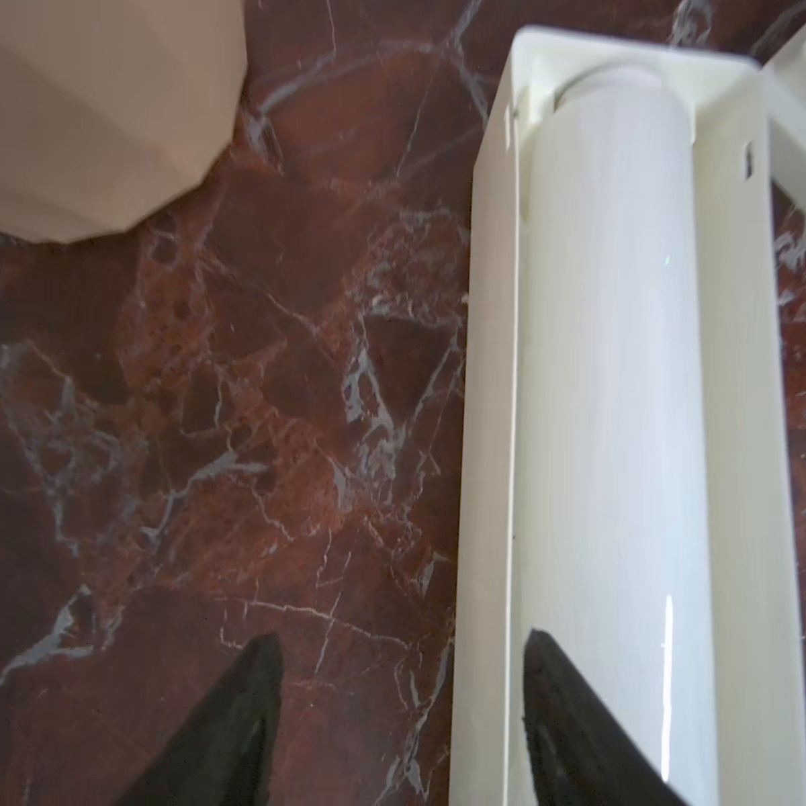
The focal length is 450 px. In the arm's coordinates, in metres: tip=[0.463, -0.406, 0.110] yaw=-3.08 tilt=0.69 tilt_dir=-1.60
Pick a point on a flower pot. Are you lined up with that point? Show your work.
Flower pot: pixel (2, 105)
Where the gripper would land if it went straight down: (382, 584)
Error right in the picture ≈ -0.102 m
Error up in the picture ≈ 0.122 m
Picture right, in the arm's axes = (cos(yaw), sin(yaw)) = (cos(-3.08), sin(-3.08)) = (-0.998, -0.062)
Picture up, in the arm's axes = (-sin(yaw), cos(yaw)) = (0.062, -0.998)
Move = error right × picture right + error up × picture up = -0.102 × (-0.998, -0.062) + 0.122 × (0.062, -0.998) = (0.109, -0.115) m
Target = tip + move = (0.463, -0.406) + (0.109, -0.115) = (0.572, -0.521) m
Length of the move = √(0.109² + (-0.115)²) = 0.158 m
Lined up (within 0.02 m)? 0.158 ≥ 0.02, so no
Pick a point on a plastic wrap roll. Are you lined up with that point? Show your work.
Plastic wrap roll: pixel (610, 350)
Where the gripper would land if it went straight down: (382, 584)
Error right in the picture ≈ 0.067 m
Error up in the picture ≈ 0.073 m
Picture right, in the arm's axes = (cos(yaw), sin(yaw)) = (cos(-3.08), sin(-3.08)) = (-0.998, -0.062)
Picture up, in the arm's axes = (-sin(yaw), cos(yaw)) = (0.062, -0.998)
Move = error right × picture right + error up × picture up = 0.067 × (-0.998, -0.062) + 0.073 × (0.062, -0.998) = (-0.062, -0.077) m
Target = tip + move = (0.463, -0.406) + (-0.062, -0.077) = (0.401, -0.483) m
Length of the move = √((-0.062)² + (-0.077)²) = 0.099 m
Lined up (within 0.02 m)? 0.099 ≥ 0.02, so no
